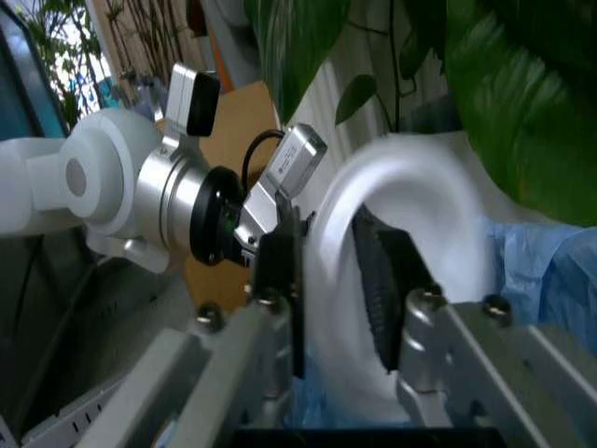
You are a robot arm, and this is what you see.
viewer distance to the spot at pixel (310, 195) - 72.0 cm
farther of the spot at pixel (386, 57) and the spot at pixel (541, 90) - the spot at pixel (386, 57)
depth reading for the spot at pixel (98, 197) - 26.5 cm
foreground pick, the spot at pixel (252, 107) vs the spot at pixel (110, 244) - the spot at pixel (110, 244)
